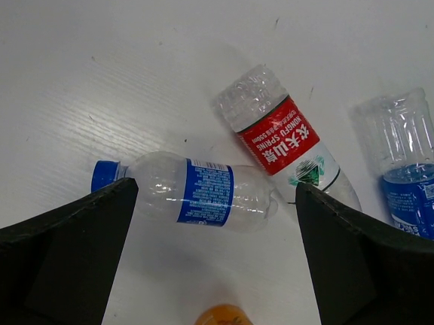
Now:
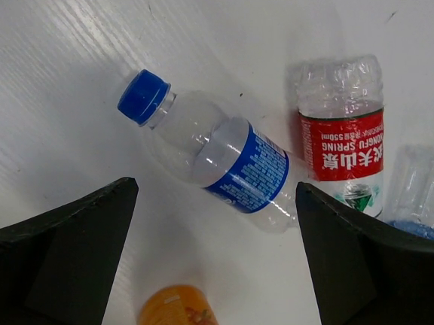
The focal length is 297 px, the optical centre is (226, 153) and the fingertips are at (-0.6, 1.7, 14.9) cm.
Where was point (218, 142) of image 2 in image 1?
[168, 184]
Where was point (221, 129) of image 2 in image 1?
[166, 174]
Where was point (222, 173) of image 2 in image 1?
[180, 204]
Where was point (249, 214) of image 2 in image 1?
[225, 225]
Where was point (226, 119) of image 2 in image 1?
[167, 165]
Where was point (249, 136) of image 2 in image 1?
[189, 169]
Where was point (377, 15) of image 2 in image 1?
[263, 29]
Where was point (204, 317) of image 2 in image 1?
[234, 323]
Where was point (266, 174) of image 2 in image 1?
[214, 190]
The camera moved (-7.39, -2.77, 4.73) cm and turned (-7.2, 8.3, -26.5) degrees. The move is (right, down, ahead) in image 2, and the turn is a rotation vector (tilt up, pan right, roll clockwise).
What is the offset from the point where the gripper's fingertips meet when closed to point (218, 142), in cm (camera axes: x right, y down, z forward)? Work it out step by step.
Match in image 1: (168, 184)
Lens distortion: small
Without the rotation = (168, 184) rotated by (7.2, -8.3, 26.5) degrees = (124, 108)
Shift in x = 124 - 218 = -94 px
Pixels from centre = 124 - 226 = -102 px
Depth = (focal length * move right - pixels from centre * move ahead) / shift = (297 * (-7.39) - (-102) * 4.73) / (-94) = (-2194.83 - (-482.46)) / (-94) = -1712.37 / (-94) = 18.2 cm
Right of the camera = (x - centre x) * depth / focal length = (218 - 226) * 18.2 / 297 = -0.5 cm
Down from the camera = (y - centre y) * depth / focal length = (142 - 153) * 18.2 / 297 = -0.7 cm
From the fingertips = (right, down, depth) - fingertips = (-0.5, -0.7, 18.2) - (-0.6, 1.7, 14.9) = (0.1, -2.4, 3.3) cm
Would the fingertips close on that exact spot? no
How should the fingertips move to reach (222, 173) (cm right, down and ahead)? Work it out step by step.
Match in image 1: (180, 204)
Lens distortion: small
Without the rotation = (180, 204) rotated by (7.2, -8.3, 26.5) degrees = (127, 132)
Shift in x = 127 - 222 = -95 px
Pixels from centre = 127 - 226 = -99 px
Depth = (focal length * move right - pixels from centre * move ahead) / shift = (297 * (-7.39) - (-99) * 4.73) / (-95) = (-2194.83 - (-468.27)) / (-95) = -1726.56 / (-95) = 18.2 cm
Right of the camera = (x - centre x) * depth / focal length = (222 - 226) * 18.2 / 297 = -0.2 cm
Down from the camera = (y - centre y) * depth / focal length = (173 - 153) * 18.2 / 297 = 1.2 cm
From the fingertips = (right, down, depth) - fingertips = (-0.2, 1.2, 18.2) - (-0.6, 1.7, 14.9) = (0.4, -0.5, 3.3) cm
Would the fingertips close on that exact spot? no
